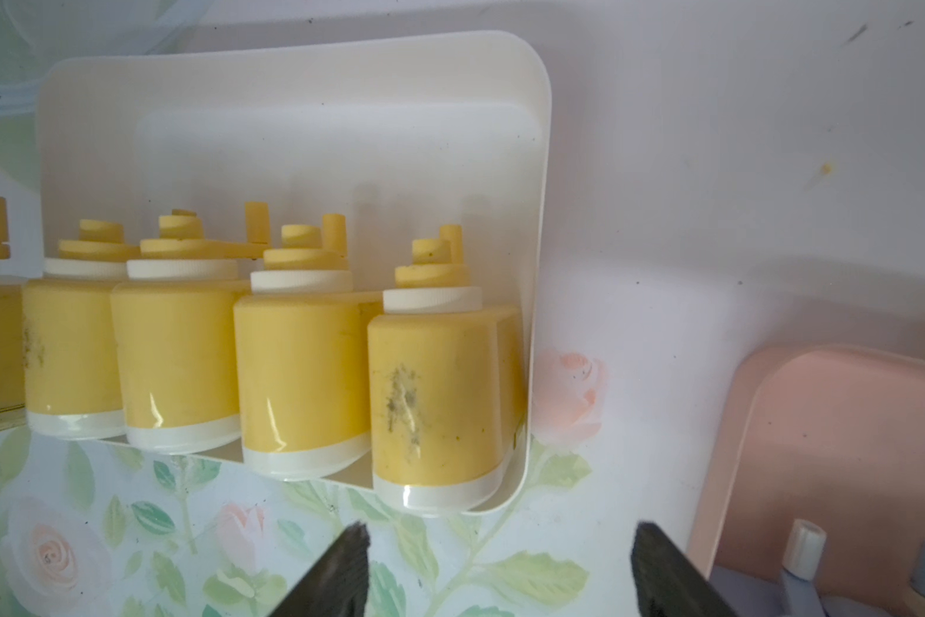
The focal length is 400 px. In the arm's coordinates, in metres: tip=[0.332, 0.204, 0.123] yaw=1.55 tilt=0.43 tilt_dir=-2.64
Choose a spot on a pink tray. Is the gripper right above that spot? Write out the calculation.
Pink tray: at (901, 450)
Going straight down, the gripper lands at: (552, 398)
Error right in the image: about 0.149 m
Error up in the image: about -0.009 m
Image right, in the arm's axes = (cos(yaw), sin(yaw)) = (cos(1.55), sin(1.55)) = (0.021, 1.000)
Image up, in the arm's axes = (-sin(yaw), cos(yaw)) = (-1.000, 0.021)
Move = error right * image right + error up * image up = 0.149 * (0.021, 1.000) + (-0.009) * (-1.000, 0.021) = (0.012, 0.149) m
New position = tip + move = (0.332, 0.204) + (0.012, 0.149) = (0.344, 0.353) m
Distance to move = sqrt(0.012^2 + 0.149^2) = 0.149 m
Lined up (within 0.02 m)? 0.149 >= 0.02, so no
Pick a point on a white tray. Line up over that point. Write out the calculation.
White tray: at (399, 133)
Going straight down, the gripper lands at: (552, 398)
Error right in the image: about -0.083 m
Error up in the image: about 0.126 m
Image right, in the arm's axes = (cos(yaw), sin(yaw)) = (cos(1.55), sin(1.55)) = (0.021, 1.000)
Image up, in the arm's axes = (-sin(yaw), cos(yaw)) = (-1.000, 0.021)
Move = error right * image right + error up * image up = -0.083 * (0.021, 1.000) + 0.126 * (-1.000, 0.021) = (-0.128, -0.080) m
New position = tip + move = (0.332, 0.204) + (-0.128, -0.080) = (0.204, 0.124) m
Distance to move = sqrt((-0.128)^2 + (-0.080)^2) = 0.151 m
Lined up already (within 0.02 m)? 0.151 >= 0.02, so no
